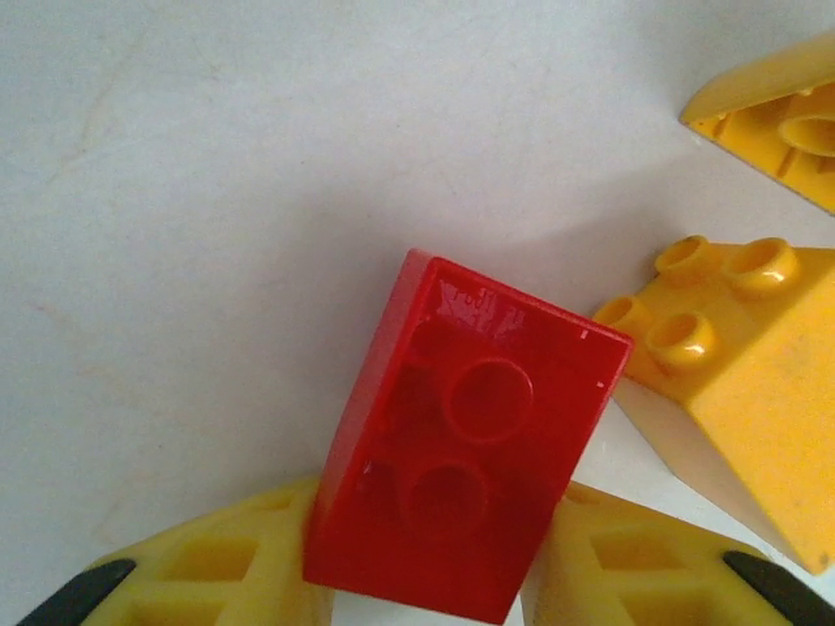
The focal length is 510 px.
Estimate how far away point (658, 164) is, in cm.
9.4
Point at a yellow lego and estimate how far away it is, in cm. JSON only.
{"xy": [728, 385], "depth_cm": 6.8}
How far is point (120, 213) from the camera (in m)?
0.080
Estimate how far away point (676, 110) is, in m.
0.093
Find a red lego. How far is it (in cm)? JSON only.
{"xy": [485, 384], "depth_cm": 6.8}
